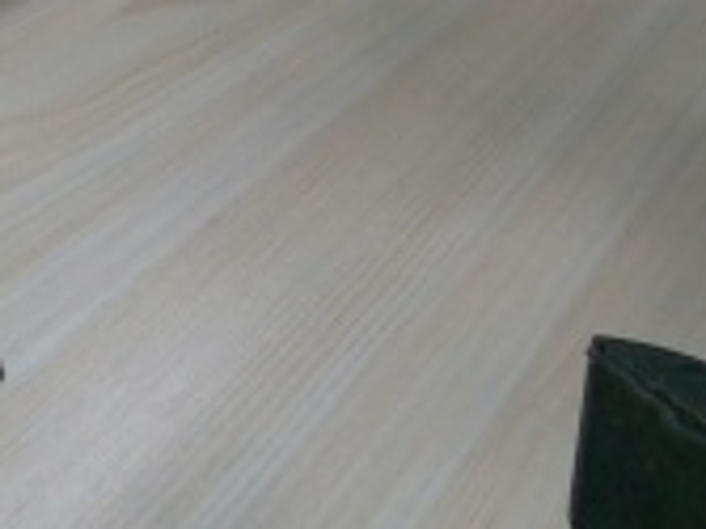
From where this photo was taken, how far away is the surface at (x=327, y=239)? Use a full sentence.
Relative to the camera, the surface at (x=327, y=239) sits at a depth of 9.0 inches.
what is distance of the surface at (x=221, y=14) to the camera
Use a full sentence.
The distance from the camera to the surface at (x=221, y=14) is 11.0 inches.
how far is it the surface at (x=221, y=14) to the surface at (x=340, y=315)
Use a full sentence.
From the surface at (x=221, y=14) to the surface at (x=340, y=315) it is 4.5 inches.
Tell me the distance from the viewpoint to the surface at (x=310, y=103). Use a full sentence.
In camera coordinates, the surface at (x=310, y=103) has a depth of 10.3 inches.
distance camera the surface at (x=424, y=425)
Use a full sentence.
The range from the camera to the surface at (x=424, y=425) is 7.8 inches.
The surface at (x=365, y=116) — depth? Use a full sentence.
The depth of the surface at (x=365, y=116) is 10.4 inches.
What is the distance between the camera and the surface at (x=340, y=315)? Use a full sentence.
The camera depth at the surface at (x=340, y=315) is 8.4 inches.
